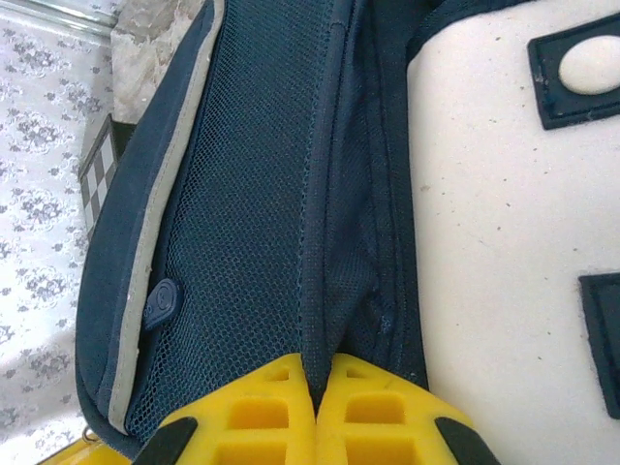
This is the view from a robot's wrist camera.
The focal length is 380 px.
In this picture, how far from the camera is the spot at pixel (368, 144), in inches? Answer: Depth: 4.2 inches.
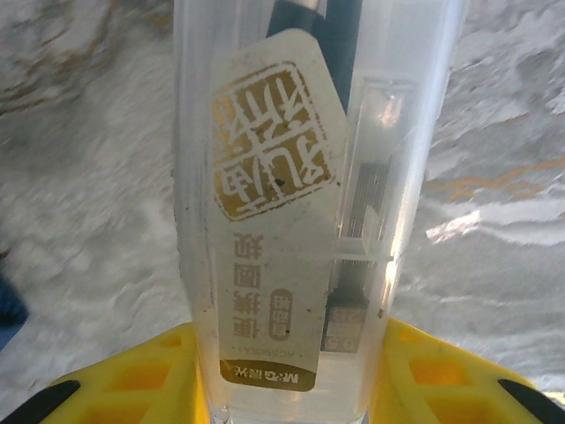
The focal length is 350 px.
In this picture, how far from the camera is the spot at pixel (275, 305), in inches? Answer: Depth: 2.7 inches.
